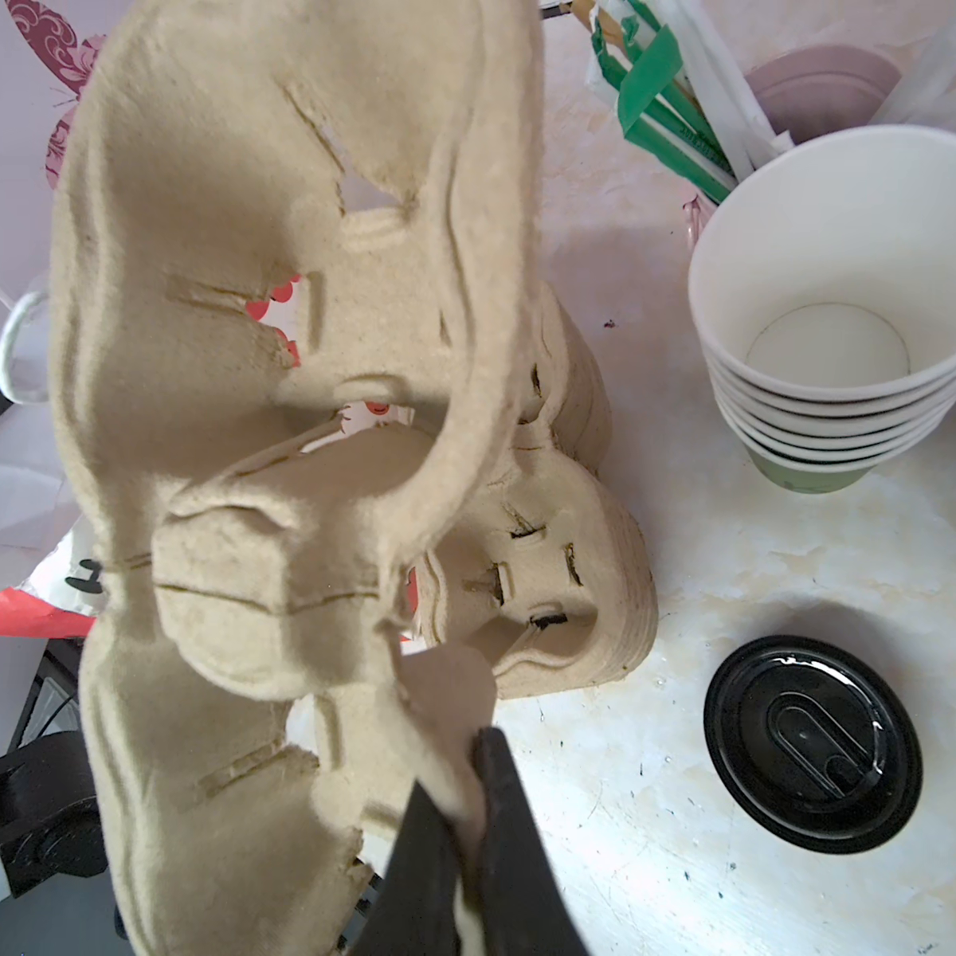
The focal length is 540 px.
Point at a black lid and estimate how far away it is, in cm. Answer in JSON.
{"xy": [809, 728], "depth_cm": 27.7}
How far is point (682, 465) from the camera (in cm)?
35.7
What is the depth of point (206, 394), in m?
0.14
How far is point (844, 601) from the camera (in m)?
0.30
